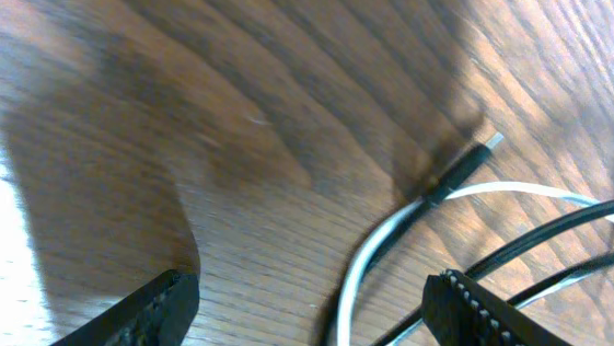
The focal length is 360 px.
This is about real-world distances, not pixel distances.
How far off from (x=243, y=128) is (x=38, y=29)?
4.6 cm

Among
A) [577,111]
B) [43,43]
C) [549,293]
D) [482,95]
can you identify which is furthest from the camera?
[549,293]

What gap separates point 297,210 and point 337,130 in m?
0.027

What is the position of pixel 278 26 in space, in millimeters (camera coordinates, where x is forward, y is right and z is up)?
(88, -7, 37)

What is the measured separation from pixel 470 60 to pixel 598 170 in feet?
0.348

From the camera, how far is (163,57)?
0.263 ft

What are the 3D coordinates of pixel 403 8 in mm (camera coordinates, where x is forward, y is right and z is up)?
(100, 28, 47)

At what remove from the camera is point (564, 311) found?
0.196 m

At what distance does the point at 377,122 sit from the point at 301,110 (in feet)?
0.083

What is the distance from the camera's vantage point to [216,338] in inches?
4.32

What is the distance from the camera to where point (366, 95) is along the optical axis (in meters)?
0.104

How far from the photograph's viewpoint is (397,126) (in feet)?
0.367

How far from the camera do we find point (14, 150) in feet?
0.246

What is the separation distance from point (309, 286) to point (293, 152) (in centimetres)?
4.6

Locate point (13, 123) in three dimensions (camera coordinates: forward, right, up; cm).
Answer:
(7.3, -6.0, 1.0)

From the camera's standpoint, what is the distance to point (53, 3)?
7.0 cm

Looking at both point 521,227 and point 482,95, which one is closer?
point 482,95

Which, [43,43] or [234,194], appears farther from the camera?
[234,194]

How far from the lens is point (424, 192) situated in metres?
0.125

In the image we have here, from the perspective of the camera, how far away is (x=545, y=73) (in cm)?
13.1

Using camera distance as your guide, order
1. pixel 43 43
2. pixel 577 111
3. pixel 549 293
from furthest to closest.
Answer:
1. pixel 549 293
2. pixel 577 111
3. pixel 43 43

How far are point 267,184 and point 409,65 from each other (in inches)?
2.20
